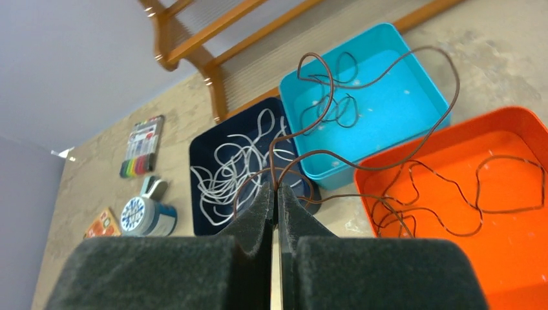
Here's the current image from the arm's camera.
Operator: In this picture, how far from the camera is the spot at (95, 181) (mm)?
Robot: 693 millimeters.
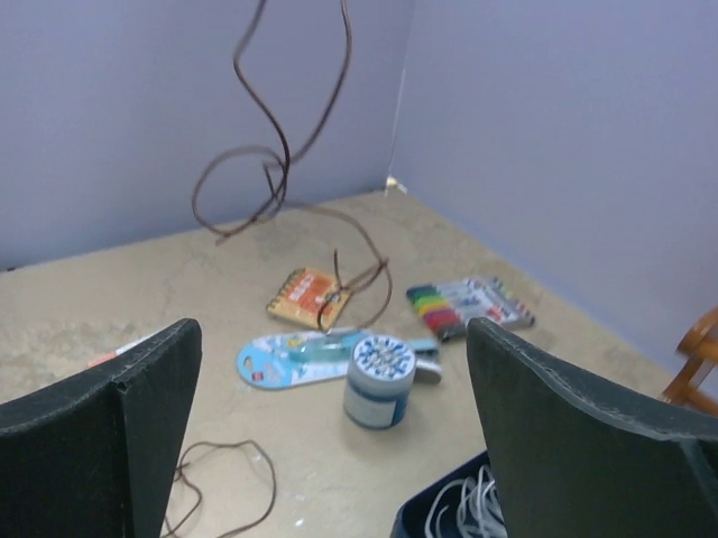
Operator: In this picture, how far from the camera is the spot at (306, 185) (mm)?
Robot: 887 millimeters.
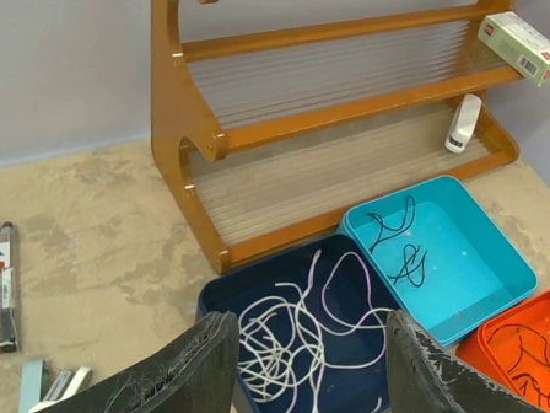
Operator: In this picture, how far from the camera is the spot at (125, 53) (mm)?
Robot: 584 millimeters.
